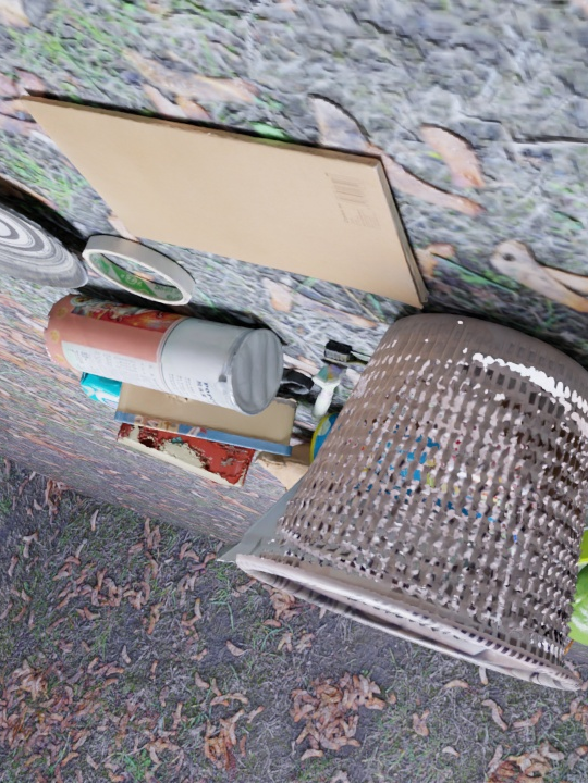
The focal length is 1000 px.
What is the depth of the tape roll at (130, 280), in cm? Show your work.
Edge pixels: (85, 246), (194, 293)
Actual span ≈ 9.0 cm
Span in pixels = √((194 − 85)² + (293 − 246)²) = 119 px
Depth = focal length × actual span / span in pixels = 1000 × 9.0 / 119 = 75.6 cm
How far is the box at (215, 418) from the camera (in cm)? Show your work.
Edge pixels: (120, 394), (292, 429)
Actual span ≈ 16.7 cm
Span in pixels = √((292 − 120)² + (429 − 394)²) = 176 px
Depth = focal length × actual span / span in pixels = 1000 × 16.7 / 176 = 94.9 cm
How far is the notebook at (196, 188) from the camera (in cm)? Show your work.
Edge pixels: (20, 99), (422, 306)
Actual span ≈ 25.9 cm
Span in pixels = √((422 − 20)² + (306 − 99)²) = 452 px
Depth = focal length × actual span / span in pixels = 1000 × 25.9 / 452 = 57.3 cm
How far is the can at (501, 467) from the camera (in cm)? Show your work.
Edge pixels: (423, 467), (579, 467)
Actual span ≈ 12.2 cm
Span in pixels = 579 − 423 = 156 px
Depth = focal length × actual span / span in pixels = 1000 × 12.2 / 156 = 78.2 cm
